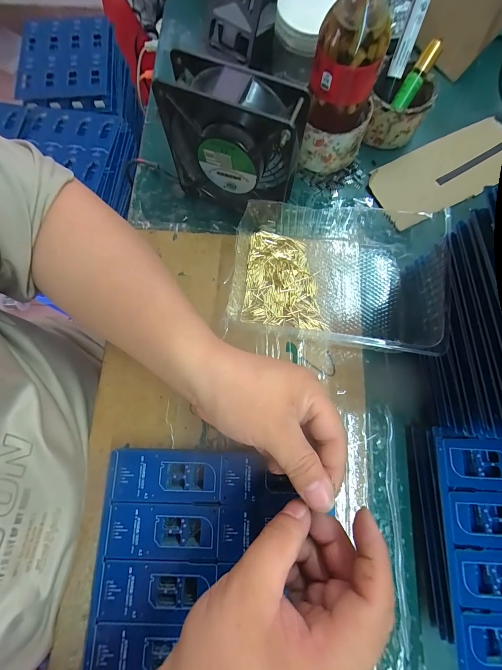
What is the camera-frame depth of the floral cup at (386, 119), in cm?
32.7
